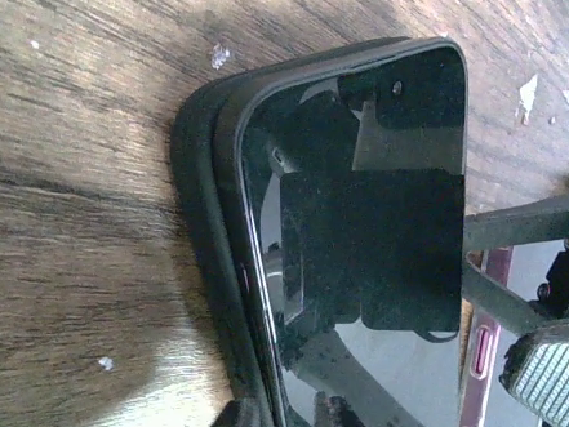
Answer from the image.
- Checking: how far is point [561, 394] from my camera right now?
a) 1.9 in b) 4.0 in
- b)
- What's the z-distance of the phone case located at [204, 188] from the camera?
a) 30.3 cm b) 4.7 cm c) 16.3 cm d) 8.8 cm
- d)
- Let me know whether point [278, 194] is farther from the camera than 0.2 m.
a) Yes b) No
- b)
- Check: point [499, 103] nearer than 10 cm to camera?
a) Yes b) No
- b)
